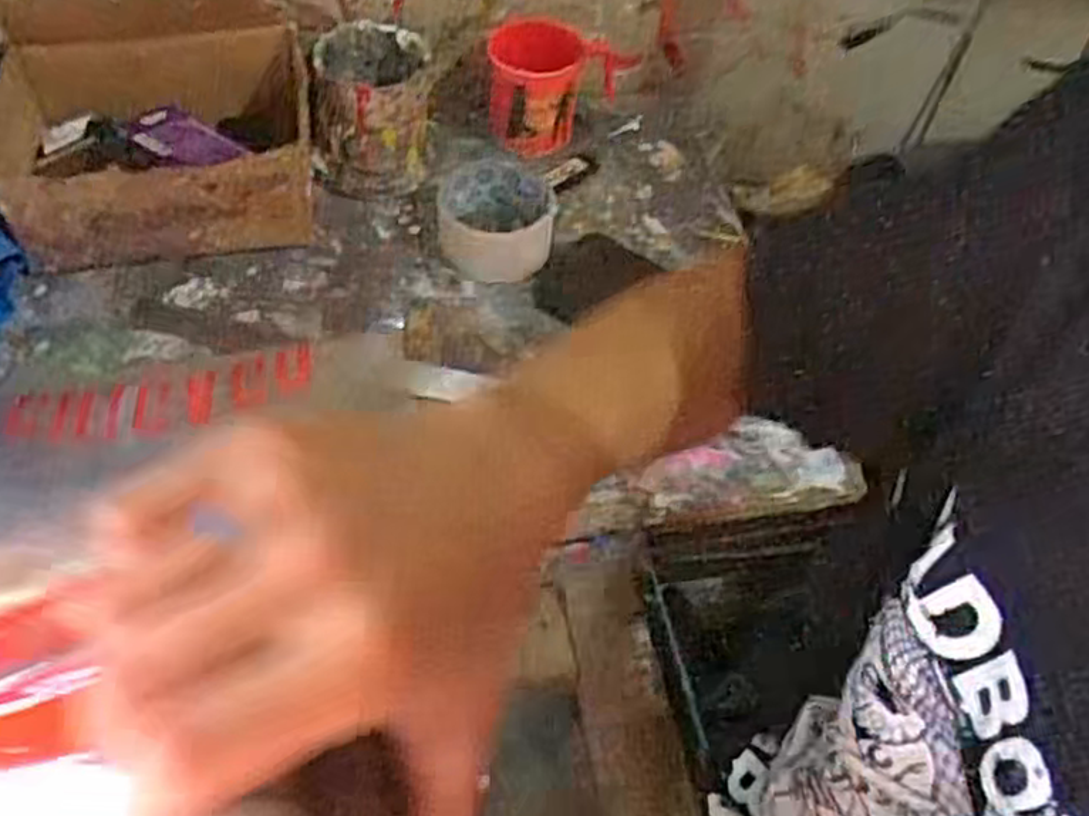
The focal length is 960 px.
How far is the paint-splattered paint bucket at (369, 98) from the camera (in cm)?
74.1
